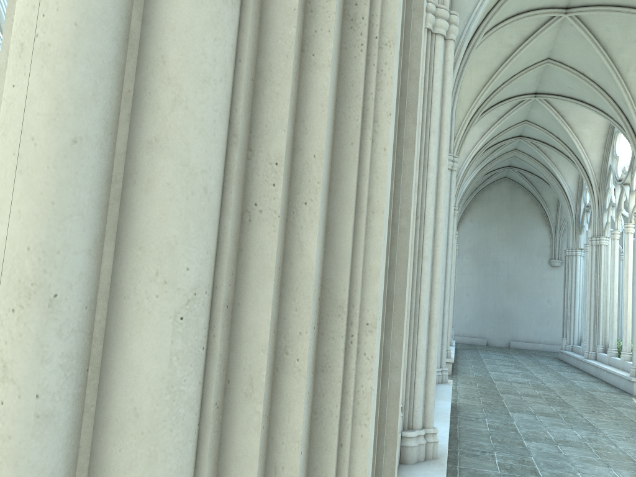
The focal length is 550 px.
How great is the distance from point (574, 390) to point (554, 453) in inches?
250

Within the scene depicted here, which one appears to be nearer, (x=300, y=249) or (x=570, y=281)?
(x=300, y=249)

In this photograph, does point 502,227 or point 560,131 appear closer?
point 560,131

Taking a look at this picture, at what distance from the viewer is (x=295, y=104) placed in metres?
0.75

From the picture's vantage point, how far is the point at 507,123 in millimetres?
17487

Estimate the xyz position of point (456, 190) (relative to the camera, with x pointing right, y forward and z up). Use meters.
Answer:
(4.58, 18.18, 1.57)

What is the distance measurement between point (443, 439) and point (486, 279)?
841 inches

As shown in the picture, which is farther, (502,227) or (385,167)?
(502,227)

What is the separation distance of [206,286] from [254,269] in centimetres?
7

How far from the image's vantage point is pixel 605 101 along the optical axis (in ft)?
42.9

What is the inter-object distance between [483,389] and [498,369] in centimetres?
449

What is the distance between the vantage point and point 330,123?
757 mm

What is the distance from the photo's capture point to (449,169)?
358 inches

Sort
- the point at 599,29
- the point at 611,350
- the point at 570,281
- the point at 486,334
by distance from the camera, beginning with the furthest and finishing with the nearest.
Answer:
the point at 486,334 → the point at 570,281 → the point at 611,350 → the point at 599,29

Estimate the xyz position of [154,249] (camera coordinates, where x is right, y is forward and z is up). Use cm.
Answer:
(-19, 64, -1)

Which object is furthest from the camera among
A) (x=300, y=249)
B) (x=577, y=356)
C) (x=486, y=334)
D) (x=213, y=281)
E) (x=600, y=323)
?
(x=486, y=334)

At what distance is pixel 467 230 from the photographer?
1015 inches

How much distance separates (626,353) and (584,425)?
22.4ft

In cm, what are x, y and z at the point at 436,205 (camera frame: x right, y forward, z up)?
(98, 456, 27)

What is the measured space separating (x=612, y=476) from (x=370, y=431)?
5985 mm

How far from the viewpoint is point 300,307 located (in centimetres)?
72

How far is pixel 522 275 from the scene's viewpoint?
81.9 feet

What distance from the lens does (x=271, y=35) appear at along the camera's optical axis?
2.43ft
